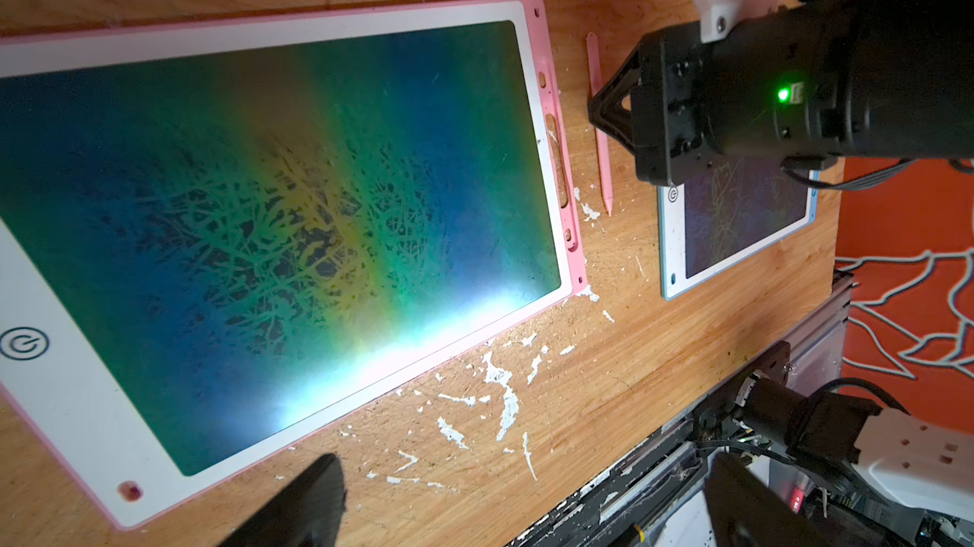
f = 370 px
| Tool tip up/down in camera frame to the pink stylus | up |
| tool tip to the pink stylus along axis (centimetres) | 22.9 |
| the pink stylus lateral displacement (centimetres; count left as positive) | -4.7 |
